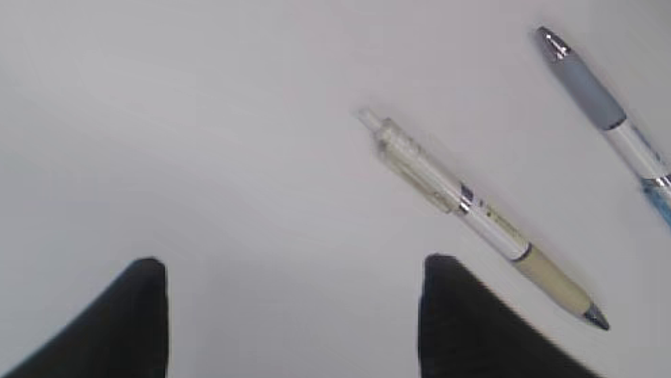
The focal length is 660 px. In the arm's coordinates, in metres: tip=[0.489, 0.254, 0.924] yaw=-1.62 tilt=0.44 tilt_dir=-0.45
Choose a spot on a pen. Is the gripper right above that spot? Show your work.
Pen: at (401, 152)
Spot straight below the gripper: (220, 219)
Gap right in the image ≈ 0.076 m
Gap up in the image ≈ 0.029 m
Image right, in the arm's axes = (cos(yaw), sin(yaw)) = (cos(-1.62), sin(-1.62)) = (-0.049, -0.999)
Image up, in the arm's axes = (-sin(yaw), cos(yaw)) = (0.999, -0.049)
Move = gap right × image right + gap up × image up = 0.076 × (-0.049, -0.999) + 0.029 × (0.999, -0.049) = (0.025, -0.077) m
New position = tip + move = (0.489, 0.254) + (0.025, -0.077) = (0.514, 0.177) m
Distance to move = √(0.025² + (-0.077)²) = 0.081 m
Lined up (within 0.02 m)? 0.081 ≥ 0.02, so no
